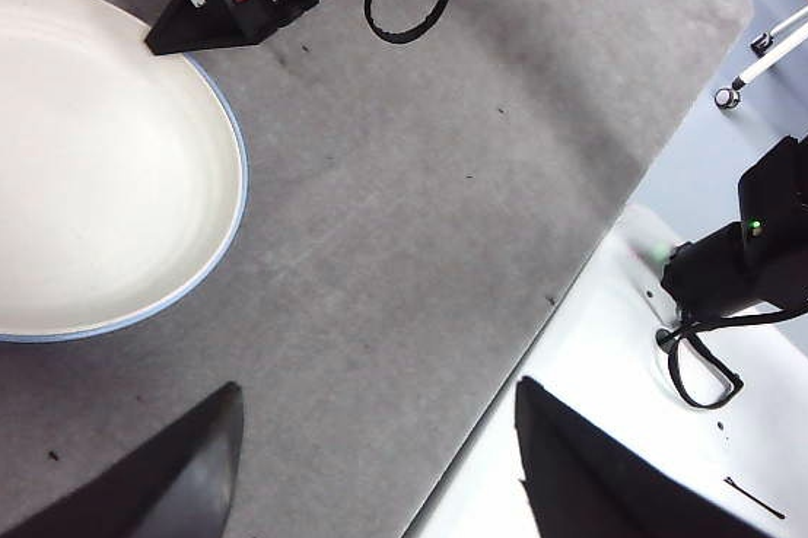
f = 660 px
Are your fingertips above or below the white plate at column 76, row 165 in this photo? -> In the photo, the fingertips are below the white plate at column 76, row 165.
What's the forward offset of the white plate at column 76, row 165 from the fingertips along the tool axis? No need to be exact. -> Looks like 9 in.
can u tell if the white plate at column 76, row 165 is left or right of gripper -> Should be left.
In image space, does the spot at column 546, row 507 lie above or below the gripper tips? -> The spot at column 546, row 507 appears below the gripper tips in the photo.
